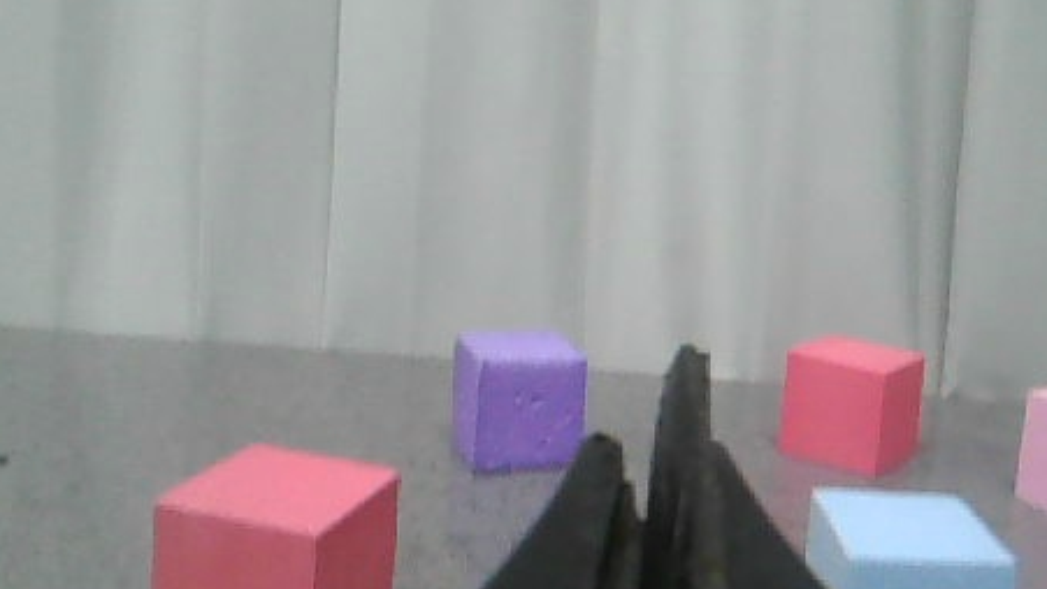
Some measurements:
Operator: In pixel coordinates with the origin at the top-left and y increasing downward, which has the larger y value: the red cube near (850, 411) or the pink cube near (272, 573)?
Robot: the pink cube
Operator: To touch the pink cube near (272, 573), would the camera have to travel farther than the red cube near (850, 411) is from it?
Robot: no
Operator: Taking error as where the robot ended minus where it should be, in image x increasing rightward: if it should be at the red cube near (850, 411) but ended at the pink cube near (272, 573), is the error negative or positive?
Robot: negative
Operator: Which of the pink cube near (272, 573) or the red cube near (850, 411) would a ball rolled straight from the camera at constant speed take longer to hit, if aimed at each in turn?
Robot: the red cube
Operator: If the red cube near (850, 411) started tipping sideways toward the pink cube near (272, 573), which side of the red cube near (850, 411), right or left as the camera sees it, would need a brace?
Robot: left
